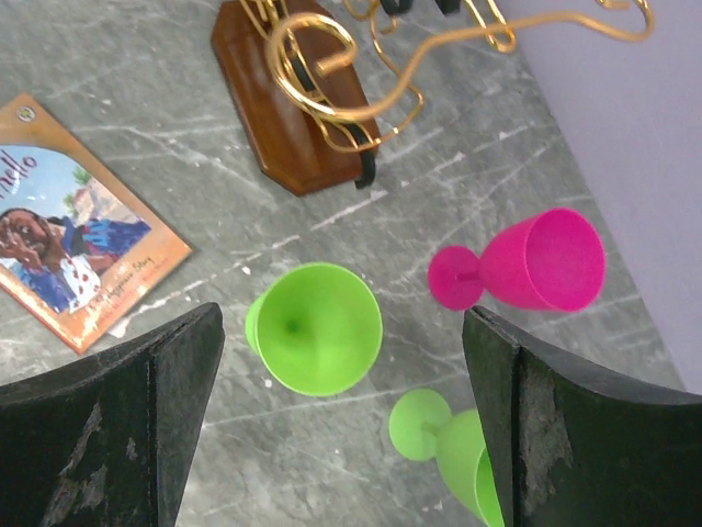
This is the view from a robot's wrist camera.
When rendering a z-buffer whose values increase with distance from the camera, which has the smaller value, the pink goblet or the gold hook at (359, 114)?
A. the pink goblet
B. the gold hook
B
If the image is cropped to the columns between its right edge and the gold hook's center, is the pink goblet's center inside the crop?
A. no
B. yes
B
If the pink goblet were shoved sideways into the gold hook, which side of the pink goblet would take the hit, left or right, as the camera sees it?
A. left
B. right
A
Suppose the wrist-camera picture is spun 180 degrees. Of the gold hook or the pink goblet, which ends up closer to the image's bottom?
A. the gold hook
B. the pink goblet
A
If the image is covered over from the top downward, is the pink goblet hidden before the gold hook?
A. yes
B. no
B
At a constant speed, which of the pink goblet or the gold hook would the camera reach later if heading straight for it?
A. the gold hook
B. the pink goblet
B
